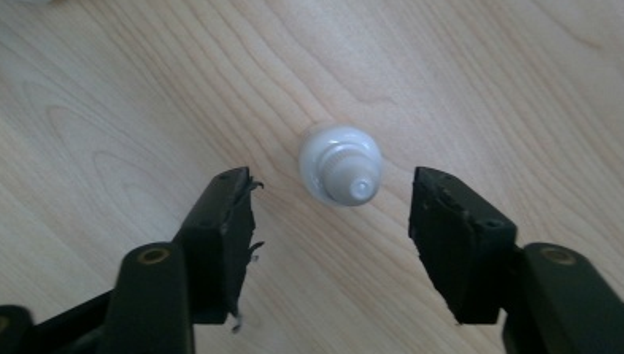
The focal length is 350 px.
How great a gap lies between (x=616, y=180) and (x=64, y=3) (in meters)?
0.292

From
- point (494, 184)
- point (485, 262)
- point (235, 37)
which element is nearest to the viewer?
point (485, 262)

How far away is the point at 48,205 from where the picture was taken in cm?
17.1

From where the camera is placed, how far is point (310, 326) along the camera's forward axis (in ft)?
0.634

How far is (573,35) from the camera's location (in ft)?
0.565

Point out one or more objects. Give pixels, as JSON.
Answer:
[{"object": "small white bottle", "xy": [342, 167]}]

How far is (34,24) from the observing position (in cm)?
15.5

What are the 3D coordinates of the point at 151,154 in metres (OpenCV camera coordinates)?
(-0.080, -0.011, 0.170)

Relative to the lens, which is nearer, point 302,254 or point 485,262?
point 485,262

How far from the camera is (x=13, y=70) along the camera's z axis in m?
0.158

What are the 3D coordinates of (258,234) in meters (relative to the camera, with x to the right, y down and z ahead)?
(-0.028, 0.030, 0.181)

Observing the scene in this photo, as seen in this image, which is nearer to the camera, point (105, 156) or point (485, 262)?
point (485, 262)

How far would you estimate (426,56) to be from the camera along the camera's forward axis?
16.9 cm

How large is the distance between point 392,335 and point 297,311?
2.24 inches

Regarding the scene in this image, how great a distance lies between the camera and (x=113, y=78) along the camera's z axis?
16.2cm

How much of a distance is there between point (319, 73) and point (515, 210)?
127mm

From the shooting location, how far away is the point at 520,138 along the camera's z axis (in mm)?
180

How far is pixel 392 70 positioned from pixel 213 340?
0.173m
